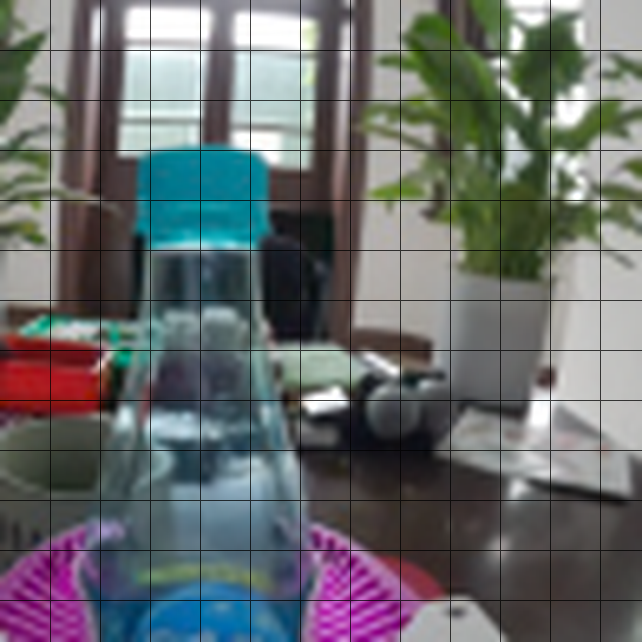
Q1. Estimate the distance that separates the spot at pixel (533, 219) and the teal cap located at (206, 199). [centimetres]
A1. 65 centimeters

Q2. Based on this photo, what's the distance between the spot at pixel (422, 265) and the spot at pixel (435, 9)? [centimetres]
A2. 164 centimeters

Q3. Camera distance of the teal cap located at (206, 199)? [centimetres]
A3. 10 centimeters

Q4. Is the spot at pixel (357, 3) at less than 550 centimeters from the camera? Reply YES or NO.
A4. YES

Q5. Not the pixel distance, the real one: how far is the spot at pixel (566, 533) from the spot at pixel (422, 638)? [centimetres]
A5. 38 centimeters

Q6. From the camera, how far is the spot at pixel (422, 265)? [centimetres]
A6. 364 centimeters

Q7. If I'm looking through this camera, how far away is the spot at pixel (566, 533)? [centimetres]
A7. 40 centimeters

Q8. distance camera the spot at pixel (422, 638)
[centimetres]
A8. 9 centimeters

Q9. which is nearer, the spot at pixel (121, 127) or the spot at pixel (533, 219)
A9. the spot at pixel (533, 219)

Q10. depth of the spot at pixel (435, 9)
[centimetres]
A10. 321 centimeters

